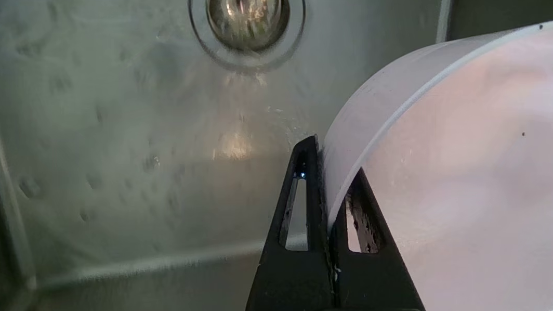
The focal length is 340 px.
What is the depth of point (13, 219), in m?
0.318
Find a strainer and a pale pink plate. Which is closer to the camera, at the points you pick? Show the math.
Strainer: at (247, 11), depth ≈ 33.0 cm
Pale pink plate: at (471, 206), depth ≈ 19.5 cm
Compare the depths: 19.5 < 33.0
Closer: pale pink plate
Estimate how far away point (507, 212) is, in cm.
19.1
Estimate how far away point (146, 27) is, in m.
0.307
